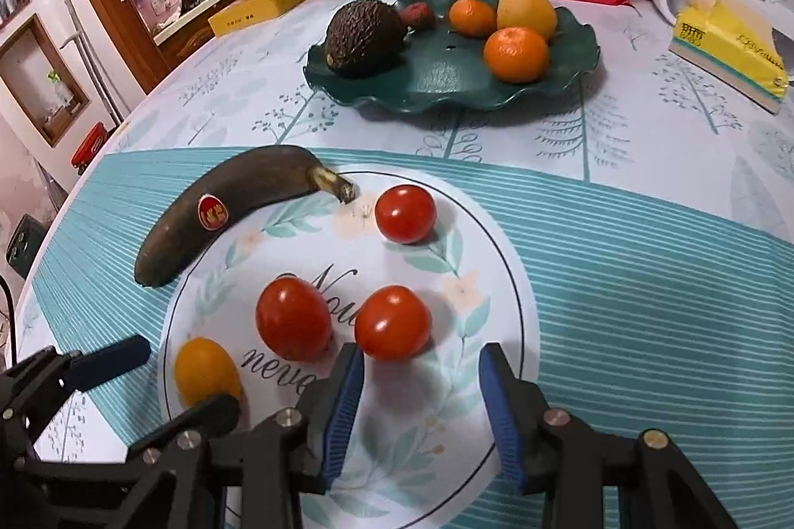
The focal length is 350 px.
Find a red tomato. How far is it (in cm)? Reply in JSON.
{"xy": [392, 325], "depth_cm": 12.2}
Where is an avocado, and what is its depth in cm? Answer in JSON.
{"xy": [364, 35], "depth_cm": 21.2}
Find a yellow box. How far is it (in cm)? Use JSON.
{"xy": [277, 0], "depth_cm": 42.2}
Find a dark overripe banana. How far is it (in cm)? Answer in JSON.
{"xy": [264, 175], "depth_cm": 17.7}
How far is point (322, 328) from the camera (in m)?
0.132
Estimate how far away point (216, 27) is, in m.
0.468
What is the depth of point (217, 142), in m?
0.249
